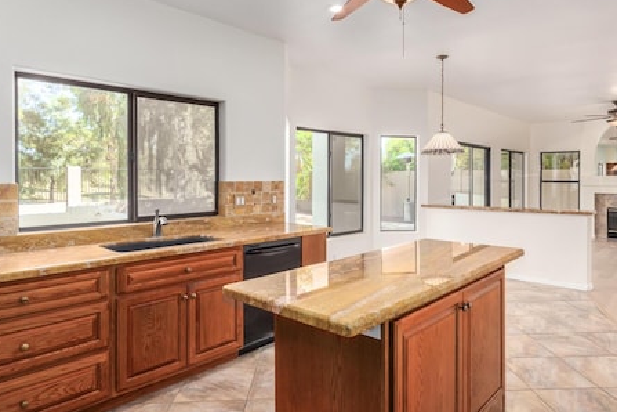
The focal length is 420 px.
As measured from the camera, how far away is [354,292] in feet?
5.43

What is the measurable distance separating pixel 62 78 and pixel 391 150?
4.68m

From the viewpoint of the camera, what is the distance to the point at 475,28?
3701mm

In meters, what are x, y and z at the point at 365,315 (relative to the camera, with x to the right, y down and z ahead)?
(0.19, 0.36, 1.39)

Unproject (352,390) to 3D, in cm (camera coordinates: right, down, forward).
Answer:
(17, 70, 164)

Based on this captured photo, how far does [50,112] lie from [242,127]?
5.03 ft

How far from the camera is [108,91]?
127 inches

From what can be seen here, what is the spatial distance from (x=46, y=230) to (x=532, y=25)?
167 inches

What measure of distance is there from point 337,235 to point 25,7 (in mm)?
4317

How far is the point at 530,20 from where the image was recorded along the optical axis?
11.3 feet

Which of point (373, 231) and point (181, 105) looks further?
point (373, 231)

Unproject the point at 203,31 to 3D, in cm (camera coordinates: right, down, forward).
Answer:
(-91, -153, 362)

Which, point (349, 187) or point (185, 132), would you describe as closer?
point (185, 132)

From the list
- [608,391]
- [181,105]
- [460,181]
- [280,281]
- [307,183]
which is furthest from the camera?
[460,181]

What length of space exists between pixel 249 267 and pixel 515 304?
303 centimetres

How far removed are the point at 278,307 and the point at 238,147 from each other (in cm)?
267

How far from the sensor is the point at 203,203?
386 cm

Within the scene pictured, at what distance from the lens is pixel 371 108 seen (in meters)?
6.36

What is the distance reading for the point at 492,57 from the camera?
4592 millimetres

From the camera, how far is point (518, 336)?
11.8ft

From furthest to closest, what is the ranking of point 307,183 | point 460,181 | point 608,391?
point 460,181, point 307,183, point 608,391

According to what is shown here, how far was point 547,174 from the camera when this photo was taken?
10080mm

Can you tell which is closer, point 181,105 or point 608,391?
point 608,391
